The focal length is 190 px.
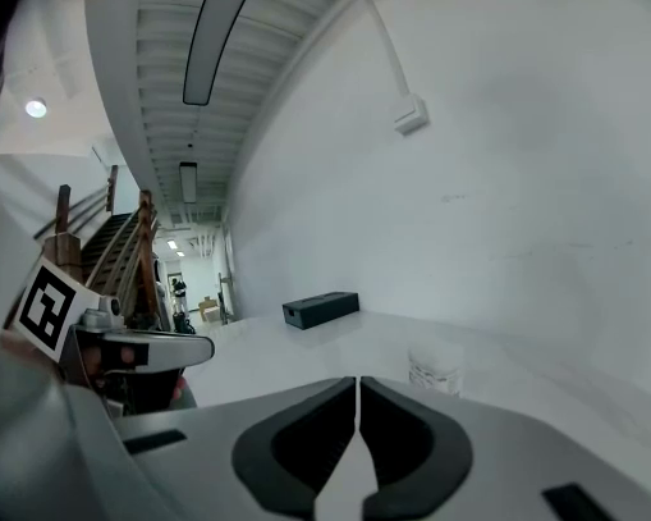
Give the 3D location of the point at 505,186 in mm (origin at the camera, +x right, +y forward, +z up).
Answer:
(364, 289, 168)

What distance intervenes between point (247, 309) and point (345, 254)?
2154mm

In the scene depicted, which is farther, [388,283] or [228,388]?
[388,283]

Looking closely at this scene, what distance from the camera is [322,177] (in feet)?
2.719

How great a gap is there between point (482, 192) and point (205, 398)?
679 millimetres

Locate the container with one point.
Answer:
(435, 368)

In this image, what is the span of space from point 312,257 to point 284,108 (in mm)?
1066

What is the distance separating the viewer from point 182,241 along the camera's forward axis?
3732 mm

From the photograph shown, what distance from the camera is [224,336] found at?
61.9 centimetres

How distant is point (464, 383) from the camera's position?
19.6 centimetres

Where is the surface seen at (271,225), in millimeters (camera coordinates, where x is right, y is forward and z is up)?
(-390, 1400, 251)

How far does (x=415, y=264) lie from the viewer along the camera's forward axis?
19.48 inches

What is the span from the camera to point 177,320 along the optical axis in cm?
308.9

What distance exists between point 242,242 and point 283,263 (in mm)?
1255

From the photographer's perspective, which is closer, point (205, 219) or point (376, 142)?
point (376, 142)

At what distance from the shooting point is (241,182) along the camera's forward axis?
2.228 meters

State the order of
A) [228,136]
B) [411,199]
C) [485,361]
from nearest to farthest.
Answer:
[485,361] < [411,199] < [228,136]

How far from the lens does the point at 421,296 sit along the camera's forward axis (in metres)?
0.480
